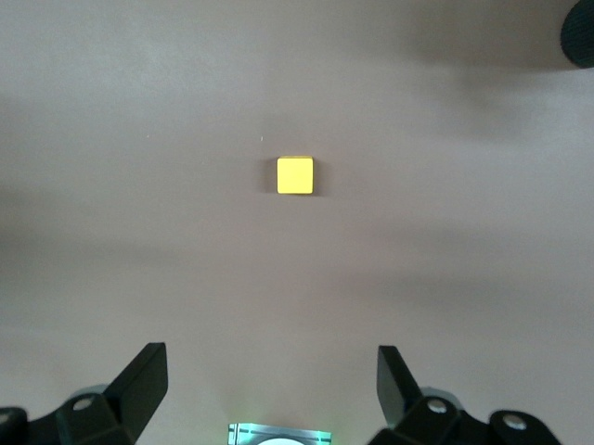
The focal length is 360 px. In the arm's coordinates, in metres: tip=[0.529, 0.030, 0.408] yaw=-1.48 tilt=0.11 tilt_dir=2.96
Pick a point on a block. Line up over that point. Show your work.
Block: pixel (293, 169)
Where the gripper would land: (297, 203)
Offset right in the picture ≈ -0.004 m
Offset up in the picture ≈ 0.058 m
Picture right, in the arm's axes = (cos(yaw), sin(yaw)) = (cos(-1.48), sin(-1.48)) = (0.091, -0.996)
Picture up, in the arm's axes = (-sin(yaw), cos(yaw)) = (0.996, 0.091)
Move = offset right * picture right + offset up * picture up = -0.004 * (0.091, -0.996) + 0.058 * (0.996, 0.091) = (0.057, 0.009) m
New position = tip + move = (0.529, 0.030) + (0.057, 0.009) = (0.586, 0.039) m
Distance to move = sqrt(0.057^2 + 0.009^2) = 0.058 m
Lined up before the move (within 0.02 m)? 0.058 >= 0.02, so no
